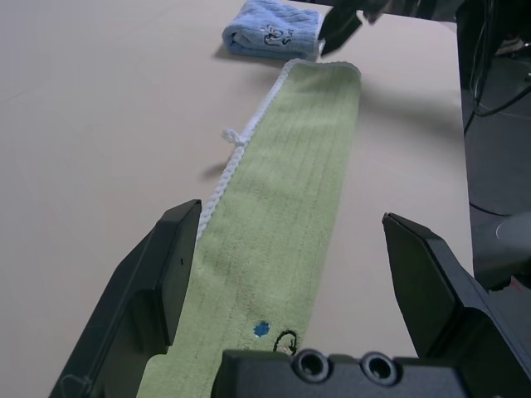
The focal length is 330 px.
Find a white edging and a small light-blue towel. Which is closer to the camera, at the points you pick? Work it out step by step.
White edging: at (247, 133), depth ≈ 36.8 cm
Small light-blue towel: at (270, 28), depth ≈ 45.6 cm
Compare the depths: 36.8 < 45.6
Closer to the camera: white edging
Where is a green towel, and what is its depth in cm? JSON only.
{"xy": [262, 246], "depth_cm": 27.2}
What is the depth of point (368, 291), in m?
0.256
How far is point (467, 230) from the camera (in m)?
0.301
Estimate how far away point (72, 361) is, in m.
0.062
